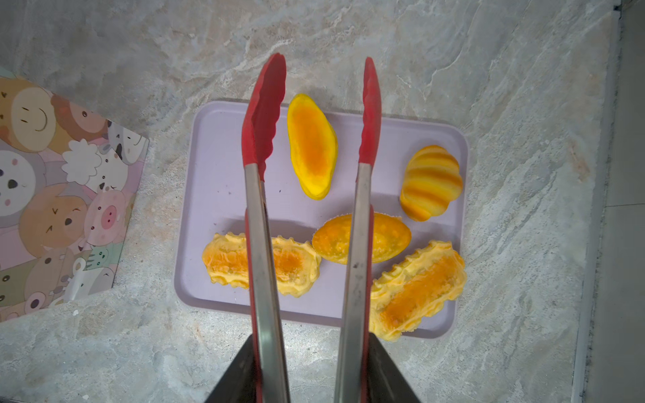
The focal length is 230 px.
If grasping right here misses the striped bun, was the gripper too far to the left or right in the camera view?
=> left
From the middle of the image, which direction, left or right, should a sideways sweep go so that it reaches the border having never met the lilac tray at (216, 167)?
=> right
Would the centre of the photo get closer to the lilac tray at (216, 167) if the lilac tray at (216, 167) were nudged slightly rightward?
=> yes
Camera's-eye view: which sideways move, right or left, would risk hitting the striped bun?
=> right
